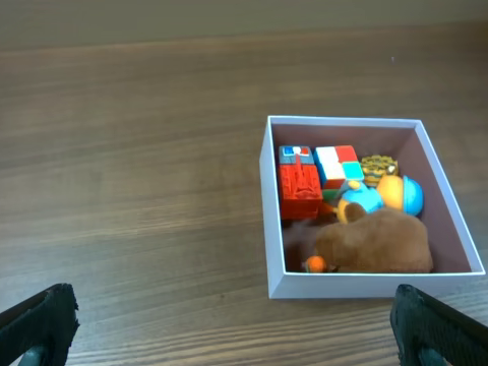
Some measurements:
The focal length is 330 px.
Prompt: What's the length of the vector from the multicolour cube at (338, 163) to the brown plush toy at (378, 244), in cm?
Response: That's roughly 12.4 cm.

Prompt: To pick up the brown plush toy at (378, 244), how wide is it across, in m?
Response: 0.062 m or so.

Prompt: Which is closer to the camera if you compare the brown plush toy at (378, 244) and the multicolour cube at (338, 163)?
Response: the brown plush toy

